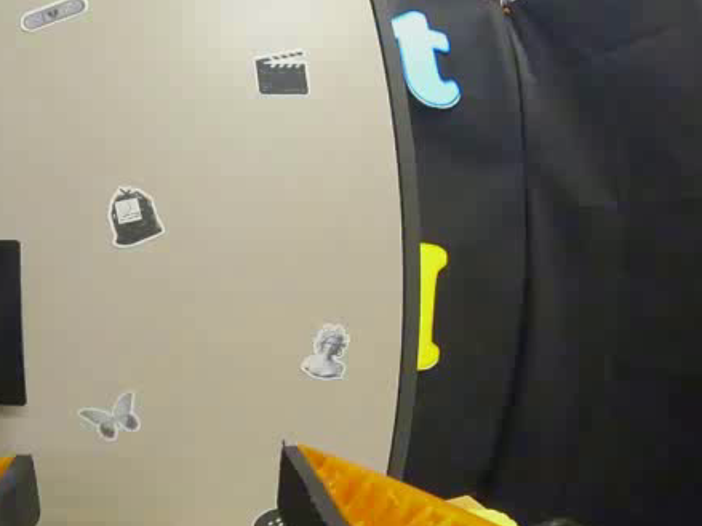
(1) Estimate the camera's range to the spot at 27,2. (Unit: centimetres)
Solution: 34.7cm
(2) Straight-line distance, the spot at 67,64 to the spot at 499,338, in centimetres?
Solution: 105.3cm
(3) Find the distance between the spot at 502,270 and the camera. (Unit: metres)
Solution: 1.133m
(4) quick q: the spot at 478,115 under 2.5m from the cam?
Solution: yep
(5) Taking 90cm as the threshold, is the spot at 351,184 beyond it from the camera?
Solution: nope
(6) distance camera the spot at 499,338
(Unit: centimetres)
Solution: 114.7cm
